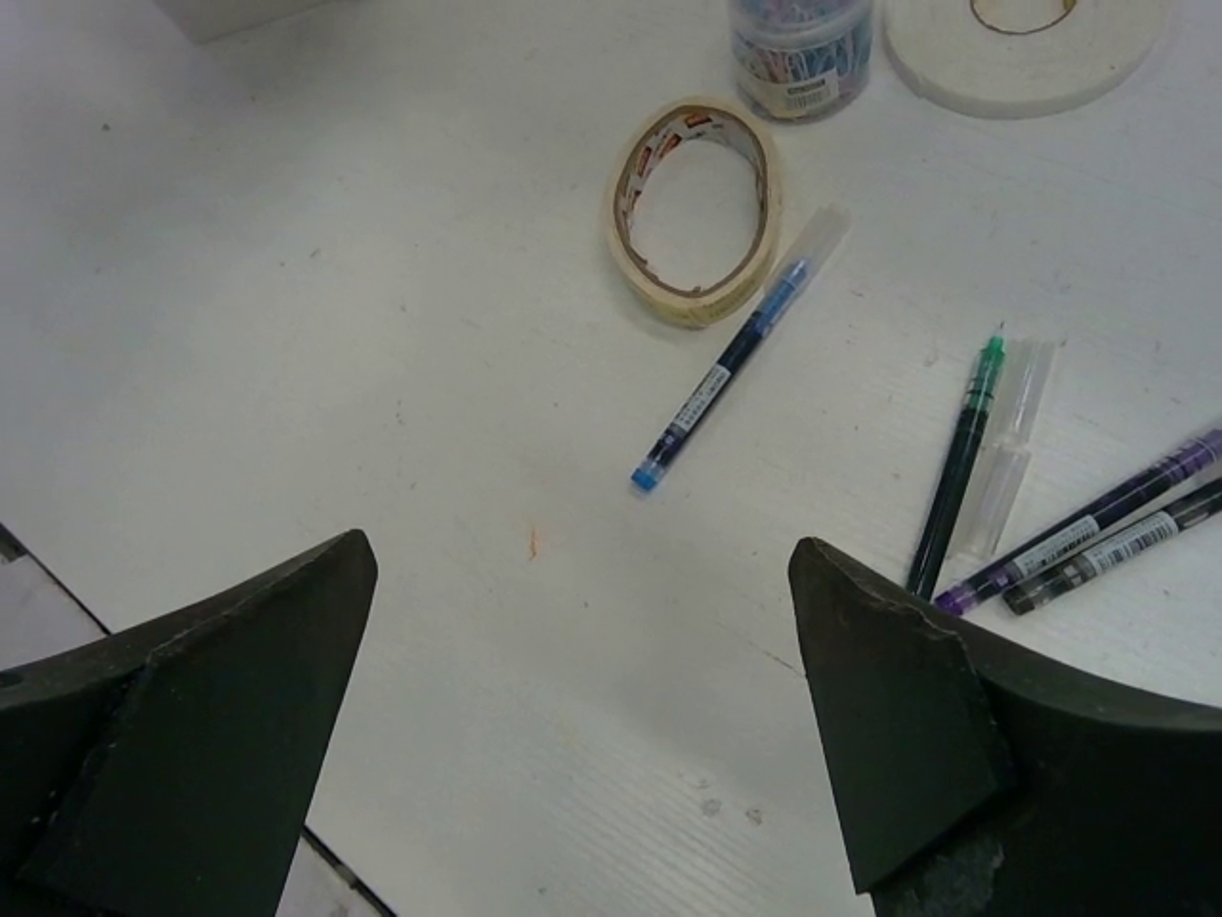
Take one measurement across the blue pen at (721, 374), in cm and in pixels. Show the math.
Real span ≈ 14.4 cm
Endpoints: (640, 488), (839, 211)
Apparent span = √((839 − 640)² + (488 − 211)²) = 341 px
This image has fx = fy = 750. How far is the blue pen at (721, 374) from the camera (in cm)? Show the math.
Distance = focal length × real span / apparent span = 750 × 14.4 / 341 = 31.7 cm
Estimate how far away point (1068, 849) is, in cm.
6.3
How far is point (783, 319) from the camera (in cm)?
30.8
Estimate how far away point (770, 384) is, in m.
0.302
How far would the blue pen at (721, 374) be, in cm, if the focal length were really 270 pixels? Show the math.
Distance = focal length × real span / apparent span = 270 × 14.4 / 341 = 11.4 cm
